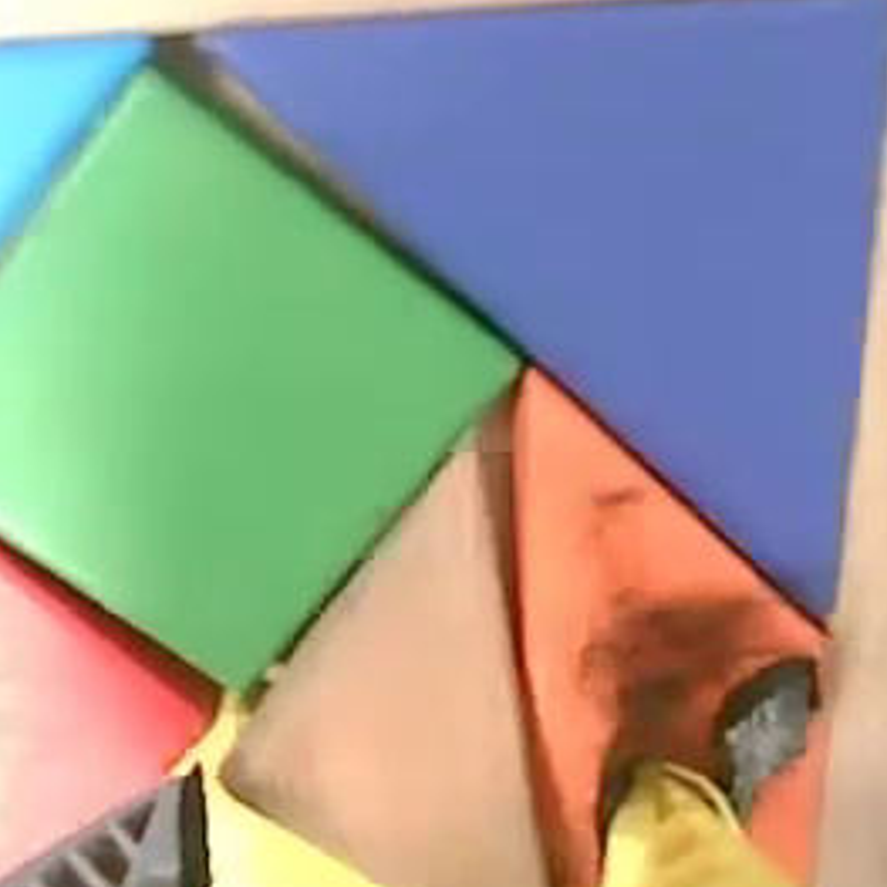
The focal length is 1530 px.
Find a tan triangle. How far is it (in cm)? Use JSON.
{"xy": [403, 716], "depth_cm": 11.8}
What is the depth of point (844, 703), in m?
0.129
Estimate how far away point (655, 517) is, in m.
0.120
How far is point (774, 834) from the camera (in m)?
0.135
